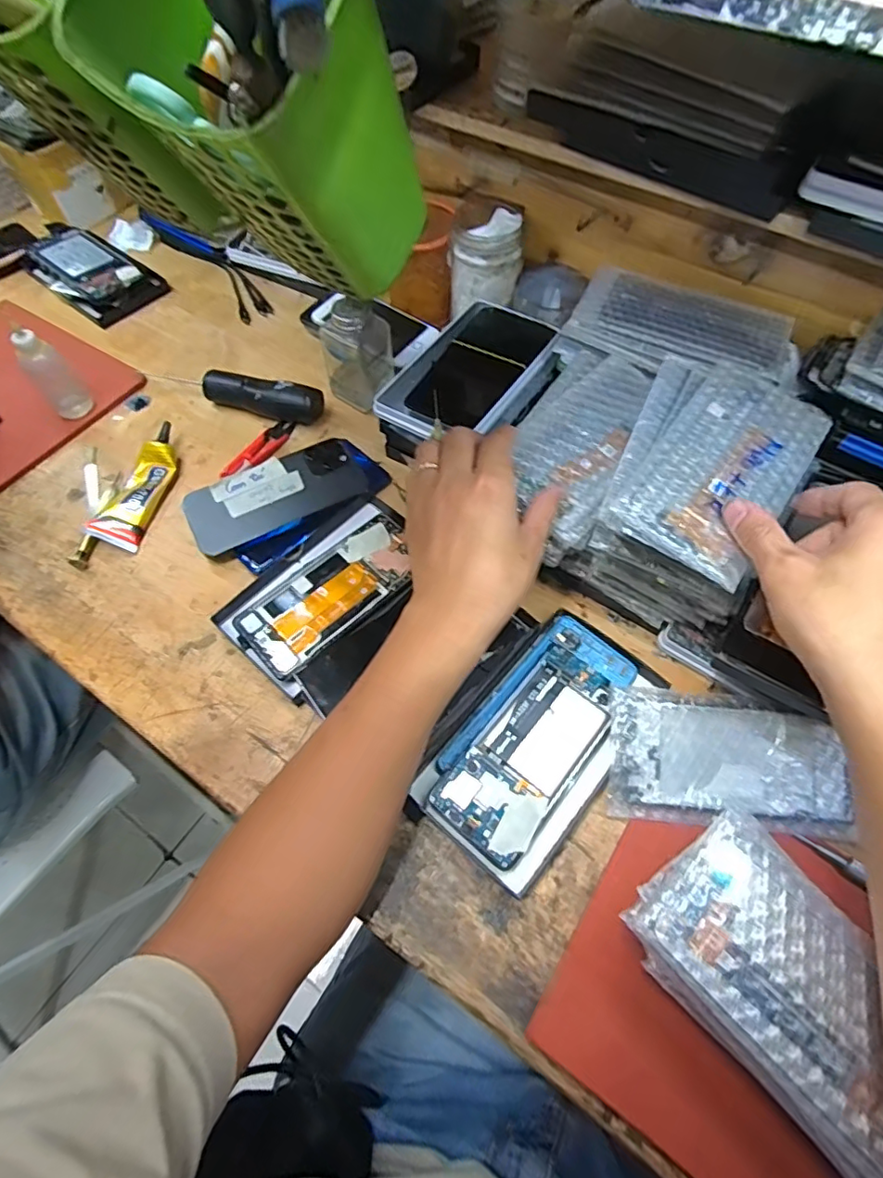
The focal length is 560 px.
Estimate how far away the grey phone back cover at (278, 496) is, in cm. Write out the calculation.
Edge pixels: (191, 534), (355, 461)
Actual span ≈ 16.6 cm
Apparent span = √((355 - 191)² + (534 - 461)²) = 180 px
Distance from the camera = focal length · actual span / apparent span = 560 · 16.6 / 180 = 51.6 cm
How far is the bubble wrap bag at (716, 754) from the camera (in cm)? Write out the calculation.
Edge pixels: (613, 754), (850, 782)
Actual span ≈ 16.6 cm
Apparent span = √((850 - 613)² + (782 - 754)²) = 239 px
Distance from the camera = focal length · actual span / apparent span = 560 · 16.6 / 239 = 38.9 cm
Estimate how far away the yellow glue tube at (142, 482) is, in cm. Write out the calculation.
Edge pixels: (170, 423), (105, 542)
Actual span ≈ 12.9 cm
Apparent span = √((170 - 105)² + (542 - 423)²) = 136 px
Distance from the camera = focal length · actual span / apparent span = 560 · 12.9 / 136 = 53.1 cm
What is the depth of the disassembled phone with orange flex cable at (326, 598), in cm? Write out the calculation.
Edge pixels: (249, 657), (400, 518)
Actual span ≈ 17.3 cm
Apparent span = √((400 - 249)² + (657 - 518)²) = 205 px
Distance from the camera = focal length · actual span / apparent span = 560 · 17.3 / 205 = 47.3 cm
